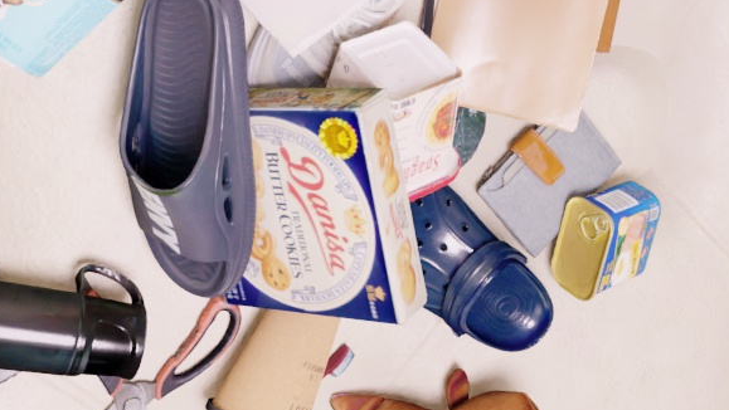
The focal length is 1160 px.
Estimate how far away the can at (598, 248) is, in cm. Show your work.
Endpoints: (602, 189), (602, 292)
Real size ≈ 10.0 cm
Size in the image = 292 − 189 = 103 px
Distance from the camera = focal length × real size / size in the image = 1160 × 10.0 / 103 = 112.6 cm
